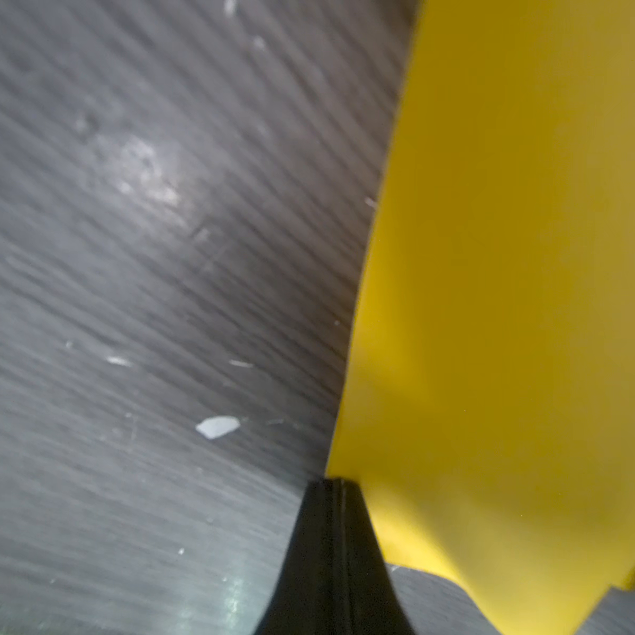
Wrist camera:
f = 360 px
The white chip is positioned to the gripper's left.
To face the white chip head-on, the arm should shift in its camera frame up.
